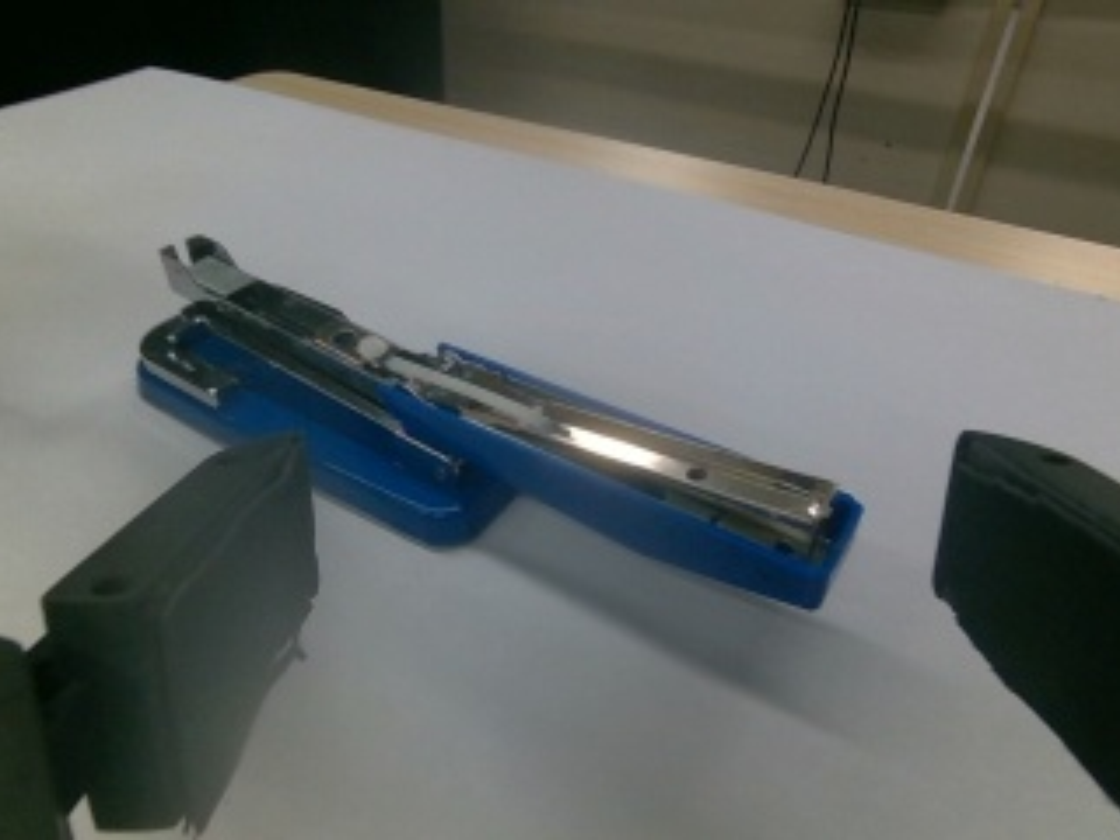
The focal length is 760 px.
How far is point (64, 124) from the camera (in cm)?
44.5
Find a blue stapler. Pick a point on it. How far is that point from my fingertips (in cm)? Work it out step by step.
Where the fingertips would meet: at (615, 463), depth ~ 11.2 cm
Blue stapler: at (439, 432), depth ~ 18.6 cm
Forward = object depth - fingertip depth = 18.6 - 11.2 = 7.4 cm
Right of the fingertips ~ -3.7 cm
Down from the fingertips ~ -0.3 cm
Total distance = sqrt(forward**2 + right**2 + down**2) = sqrt(7.4**2 + (-3.7)**2 + (-0.3)**2) = 8.3 cm
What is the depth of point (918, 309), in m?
0.28
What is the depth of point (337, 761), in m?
0.15
